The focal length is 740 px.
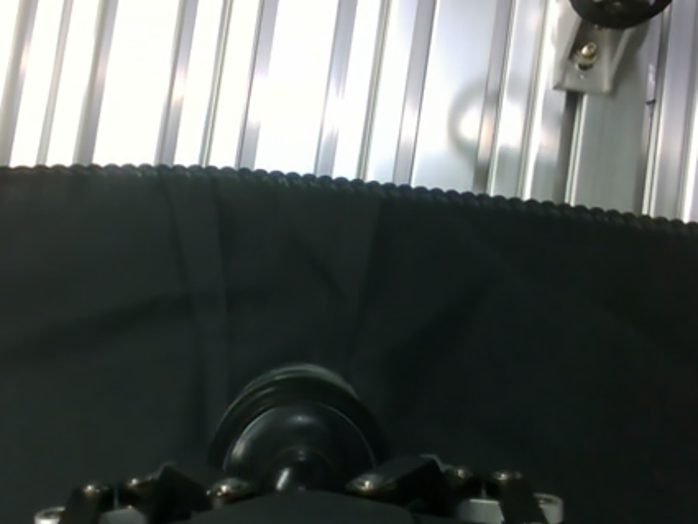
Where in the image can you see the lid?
(294, 431)

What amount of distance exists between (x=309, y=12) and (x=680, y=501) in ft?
0.989

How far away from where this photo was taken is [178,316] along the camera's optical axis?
0.354m

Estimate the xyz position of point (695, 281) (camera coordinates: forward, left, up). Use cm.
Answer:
(37.6, -17.0, -1.0)

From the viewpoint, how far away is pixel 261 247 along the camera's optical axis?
0.359 meters

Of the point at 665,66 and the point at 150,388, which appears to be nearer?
the point at 150,388

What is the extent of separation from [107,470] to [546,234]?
24.1 cm

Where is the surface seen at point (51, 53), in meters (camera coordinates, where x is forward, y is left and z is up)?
(0.362, 0.147, 0.103)

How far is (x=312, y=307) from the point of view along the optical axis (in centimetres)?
35.9

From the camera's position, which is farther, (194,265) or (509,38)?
(509,38)

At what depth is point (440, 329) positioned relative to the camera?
0.365 metres

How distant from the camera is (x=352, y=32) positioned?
0.375m

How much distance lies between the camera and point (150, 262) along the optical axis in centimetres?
35.4

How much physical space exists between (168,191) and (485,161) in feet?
0.518

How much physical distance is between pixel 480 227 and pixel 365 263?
2.36 inches

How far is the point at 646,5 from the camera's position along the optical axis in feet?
1.129

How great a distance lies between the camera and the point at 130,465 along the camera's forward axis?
1.149 ft

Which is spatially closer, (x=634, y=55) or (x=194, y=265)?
(x=194, y=265)
